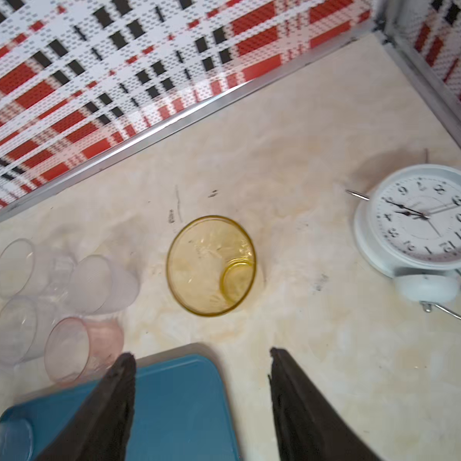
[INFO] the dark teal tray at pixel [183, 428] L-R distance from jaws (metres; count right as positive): -0.022
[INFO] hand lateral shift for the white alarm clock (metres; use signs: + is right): +0.225
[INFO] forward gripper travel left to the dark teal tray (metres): 0.120
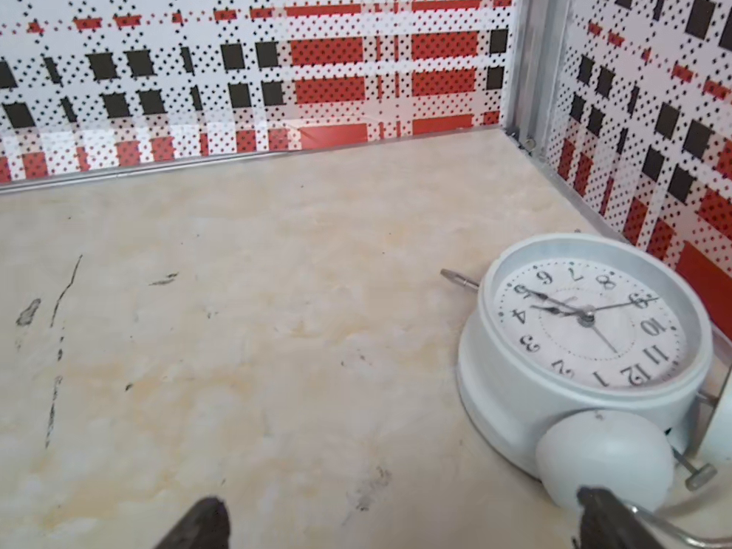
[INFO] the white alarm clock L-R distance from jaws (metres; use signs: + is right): +0.088
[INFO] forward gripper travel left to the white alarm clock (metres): 0.131
